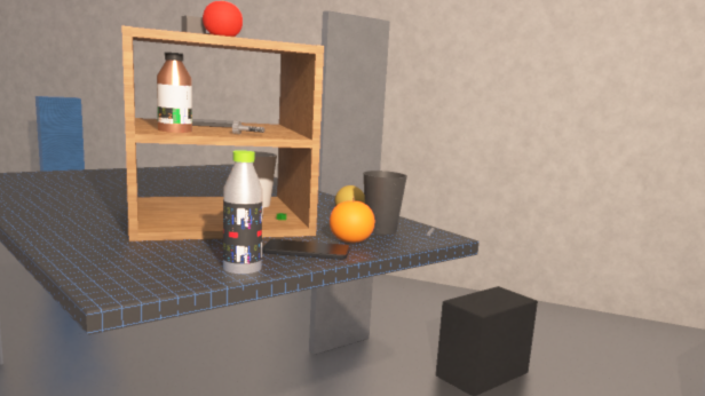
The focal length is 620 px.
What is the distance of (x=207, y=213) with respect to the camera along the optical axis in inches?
48.74

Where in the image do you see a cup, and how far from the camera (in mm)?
[385,198], 1184 mm

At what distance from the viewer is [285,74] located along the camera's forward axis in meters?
1.334

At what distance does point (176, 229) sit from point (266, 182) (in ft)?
0.819

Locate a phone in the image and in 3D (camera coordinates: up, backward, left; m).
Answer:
[306,248], at (-0.086, -1.048, 0.077)

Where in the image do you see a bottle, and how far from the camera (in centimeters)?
(174,95), 109.1 centimeters

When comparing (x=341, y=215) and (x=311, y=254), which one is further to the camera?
(x=341, y=215)

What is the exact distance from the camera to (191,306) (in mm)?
845

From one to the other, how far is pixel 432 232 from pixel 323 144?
4.188 ft

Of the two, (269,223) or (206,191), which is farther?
(206,191)

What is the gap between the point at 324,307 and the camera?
2613mm

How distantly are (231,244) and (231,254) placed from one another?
16mm

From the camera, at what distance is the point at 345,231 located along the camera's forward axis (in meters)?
1.097

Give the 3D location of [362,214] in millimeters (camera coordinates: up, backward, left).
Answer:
(-30, -1098, -17)

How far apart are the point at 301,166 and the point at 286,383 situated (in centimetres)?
140.6

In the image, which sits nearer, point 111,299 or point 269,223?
point 111,299

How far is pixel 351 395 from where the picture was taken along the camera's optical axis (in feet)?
7.552

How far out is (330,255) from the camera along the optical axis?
1.025 metres

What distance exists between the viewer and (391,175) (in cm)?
125.1

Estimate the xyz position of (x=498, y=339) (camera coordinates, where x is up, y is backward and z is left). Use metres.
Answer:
(-0.549, -2.337, -0.565)
